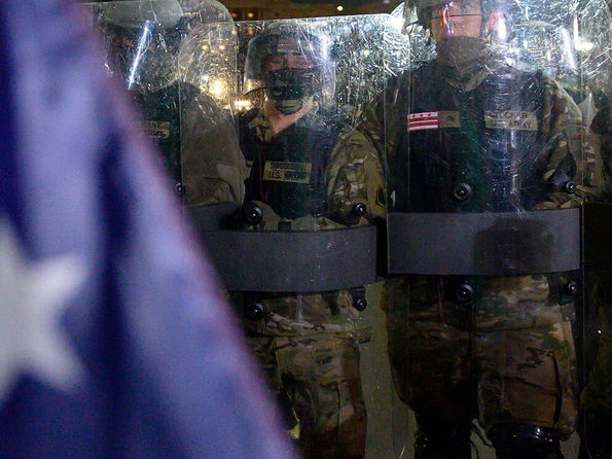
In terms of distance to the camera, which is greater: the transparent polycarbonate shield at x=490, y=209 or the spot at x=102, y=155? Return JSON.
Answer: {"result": "transparent polycarbonate shield at x=490, y=209"}
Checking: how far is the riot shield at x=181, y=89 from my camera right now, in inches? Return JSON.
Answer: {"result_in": 160.6}
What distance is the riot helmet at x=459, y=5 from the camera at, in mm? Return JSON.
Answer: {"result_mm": 3798}
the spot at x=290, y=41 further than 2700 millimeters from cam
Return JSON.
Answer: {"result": true}
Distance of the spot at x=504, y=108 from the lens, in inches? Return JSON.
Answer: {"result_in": 145.5}
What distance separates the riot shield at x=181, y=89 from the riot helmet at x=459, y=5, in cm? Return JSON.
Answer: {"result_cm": 75.3}
